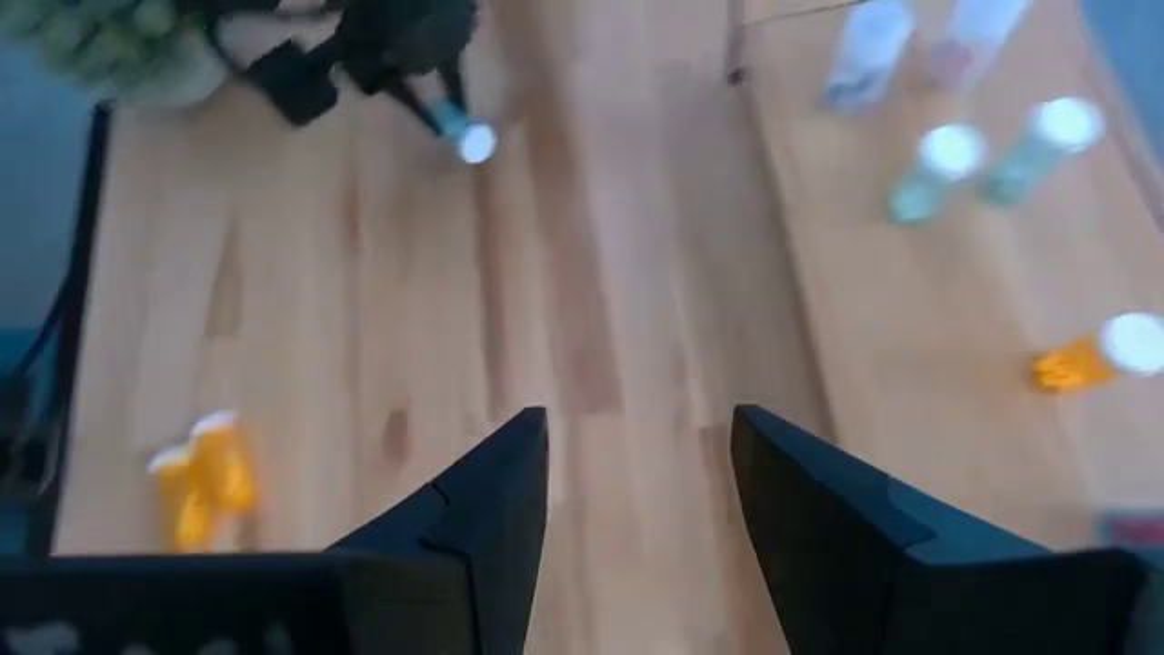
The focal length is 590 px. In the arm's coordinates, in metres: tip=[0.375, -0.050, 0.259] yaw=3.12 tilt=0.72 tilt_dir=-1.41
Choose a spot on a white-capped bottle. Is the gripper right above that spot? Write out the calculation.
White-capped bottle: pixel (1064, 130)
Going straight down, the gripper lands at: (675, 505)
Gap right in the picture ≈ 0.193 m
Gap up in the picture ≈ 0.166 m
Picture right, in the arm's axes = (cos(yaw), sin(yaw)) = (cos(3.12), sin(3.12)) = (-1.000, 0.022)
Picture up, in the arm's axes = (-sin(yaw), cos(yaw)) = (-0.022, -1.000)
Move = gap right * picture right + gap up * picture up = 0.193 * (-1.000, 0.022) + 0.166 * (-0.022, -1.000) = (-0.197, -0.162) m
Target = tip + move = (0.375, -0.050) + (-0.197, -0.162) = (0.178, -0.212) m
Length of the move = sqrt((-0.197)^2 + (-0.162)^2) = 0.255 m
Lined up (within 0.02 m)? 0.255 >= 0.02, so no
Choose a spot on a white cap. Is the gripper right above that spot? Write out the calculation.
White cap: pixel (1133, 330)
Going straight down, the gripper lands at: (675, 505)
Gap right in the picture ≈ 0.200 m
Gap up in the picture ≈ 0.066 m
Picture right, in the arm's axes = (cos(yaw), sin(yaw)) = (cos(3.12), sin(3.12)) = (-1.000, 0.022)
Picture up, in the arm's axes = (-sin(yaw), cos(yaw)) = (-0.022, -1.000)
Move = gap right * picture right + gap up * picture up = 0.200 * (-1.000, 0.022) + 0.066 * (-0.022, -1.000) = (-0.201, -0.062) m
Target = tip + move = (0.375, -0.050) + (-0.201, -0.062) = (0.174, -0.112) m
Length of the move = sqrt((-0.201)^2 + (-0.062)^2) = 0.210 m
Lined up (within 0.02 m)? 0.210 >= 0.02, so no
